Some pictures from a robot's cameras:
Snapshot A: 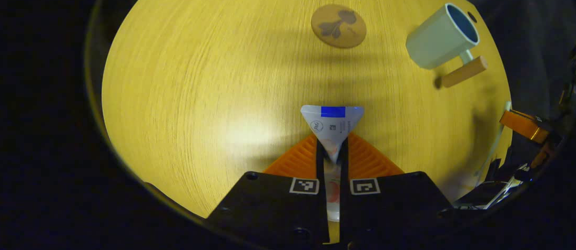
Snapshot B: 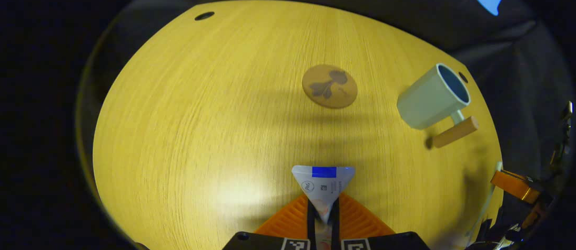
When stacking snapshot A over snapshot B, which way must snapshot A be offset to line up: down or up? down
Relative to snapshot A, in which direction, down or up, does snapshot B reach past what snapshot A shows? up
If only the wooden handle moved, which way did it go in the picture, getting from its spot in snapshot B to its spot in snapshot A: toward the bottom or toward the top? toward the top
